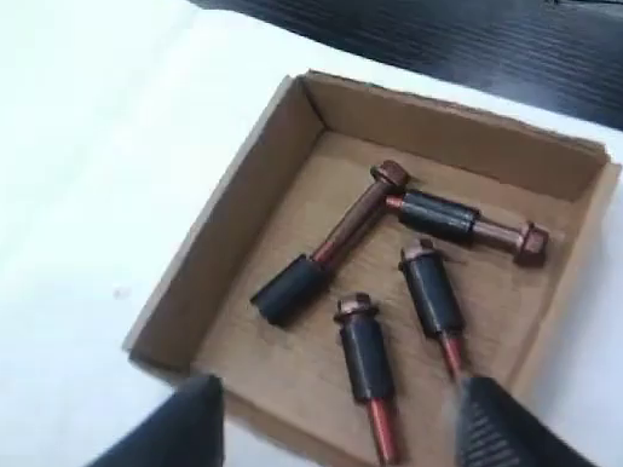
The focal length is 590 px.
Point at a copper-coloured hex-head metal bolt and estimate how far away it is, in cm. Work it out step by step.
Location: (370, 374)
Opposite edges: (351, 295), (392, 463)
Size in the image = sqrt((392 - 351)**2 + (463 - 295)**2) = 173 px
Physical size ~ 7.1 cm
Depth = focal length * physical size / size in the image = 590 * 7.1 / 173 = 24.2 cm
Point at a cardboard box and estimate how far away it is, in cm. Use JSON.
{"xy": [300, 168], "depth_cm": 30.8}
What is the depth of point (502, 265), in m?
0.27
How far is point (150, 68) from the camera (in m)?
0.36
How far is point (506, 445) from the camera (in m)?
0.09
